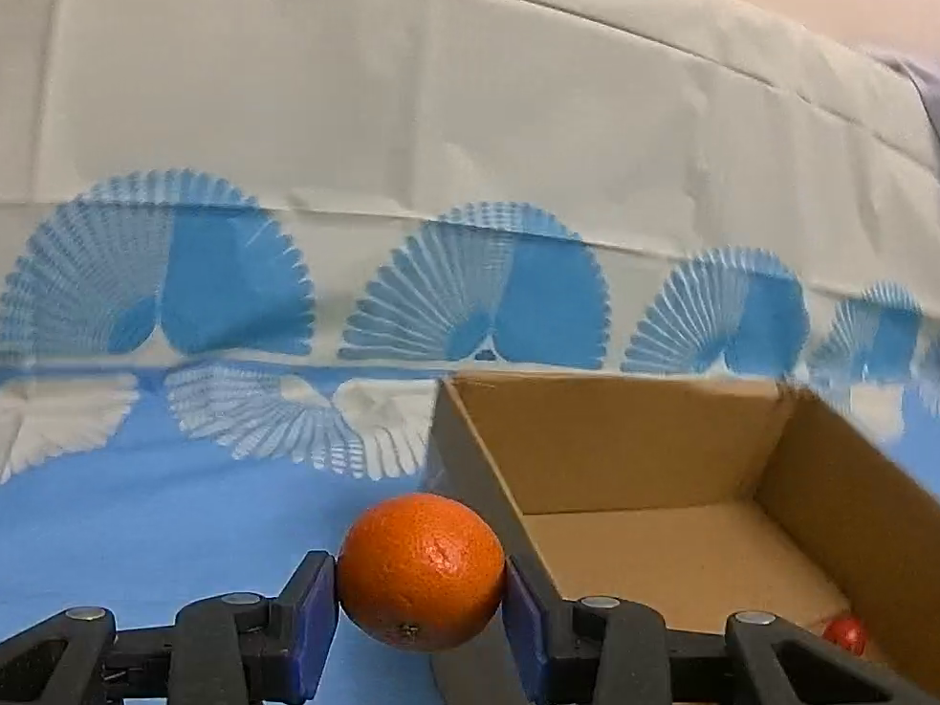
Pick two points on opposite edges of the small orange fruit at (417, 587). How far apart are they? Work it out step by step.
True size ~ 3.3 cm
Opposite edges: (407, 649), (433, 495)
Size in the image = sqrt((433 - 407)**2 + (649 - 495)**2) = 156 px
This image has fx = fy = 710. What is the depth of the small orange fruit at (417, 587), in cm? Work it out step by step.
Depth = focal length * true size / size in the image = 710 * 3.3 / 156 = 15.0 cm
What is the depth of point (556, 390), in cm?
41.6
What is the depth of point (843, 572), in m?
0.419
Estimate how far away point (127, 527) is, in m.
0.420
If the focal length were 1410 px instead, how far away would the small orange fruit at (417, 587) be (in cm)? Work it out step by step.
Depth = focal length * true size / size in the image = 1410 * 3.3 / 156 = 29.8 cm
